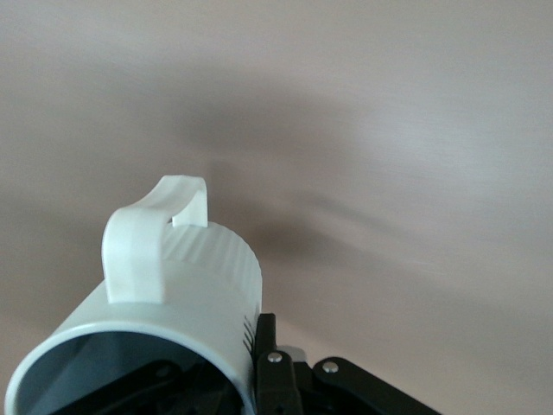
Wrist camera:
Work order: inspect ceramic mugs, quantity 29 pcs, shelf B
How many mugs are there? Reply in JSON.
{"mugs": 1}
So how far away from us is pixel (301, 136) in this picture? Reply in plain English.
It's 237 mm away.
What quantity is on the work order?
The work order lists a quantity of 29 pcs.
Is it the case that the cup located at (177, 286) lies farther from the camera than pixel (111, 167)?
No.
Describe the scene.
A white mug with a ribbed band near its far end is tilted in the lower left, with its handle pointing up. Black gripper parts reach in from the bottom edge and hold it. Behind it is a plain, pale greyish-beige surface with soft shadows.
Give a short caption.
White mug held by a black gripper
